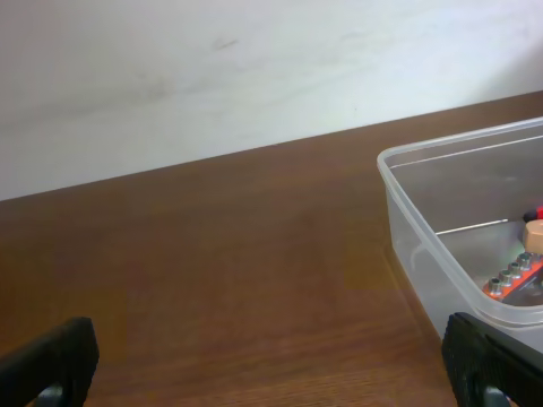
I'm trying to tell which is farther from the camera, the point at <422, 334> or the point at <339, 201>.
point at <339, 201>

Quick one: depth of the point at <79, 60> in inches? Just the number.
21.2

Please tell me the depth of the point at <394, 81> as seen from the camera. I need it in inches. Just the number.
22.9

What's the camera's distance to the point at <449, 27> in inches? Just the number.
21.4

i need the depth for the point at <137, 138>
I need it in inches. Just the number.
23.7

